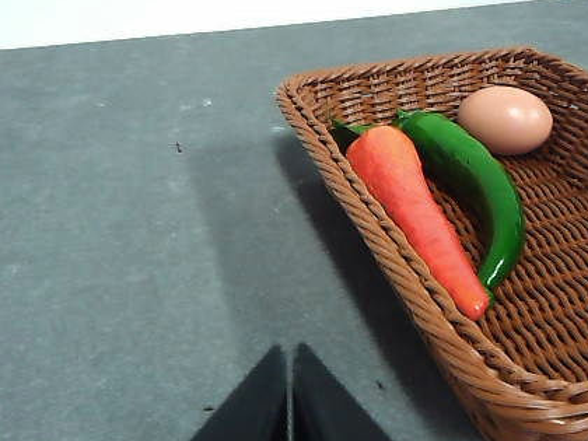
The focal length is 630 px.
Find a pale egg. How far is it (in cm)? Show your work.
Position in the image: (504, 118)
Endpoints: (476, 91), (539, 145)
Apparent size = √((539 − 476)² + (145 − 91)²) = 83 px
Actual size ≈ 5.3 cm
Distance = focal length × actual size ÷ apparent size = 630 × 5.3 ÷ 83 = 40.2 cm
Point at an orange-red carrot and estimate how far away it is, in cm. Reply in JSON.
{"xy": [413, 210], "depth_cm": 31.6}
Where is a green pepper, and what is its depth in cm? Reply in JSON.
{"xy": [476, 182], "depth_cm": 35.0}
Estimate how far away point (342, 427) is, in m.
0.088
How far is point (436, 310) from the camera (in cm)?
22.1
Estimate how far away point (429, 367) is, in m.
0.286
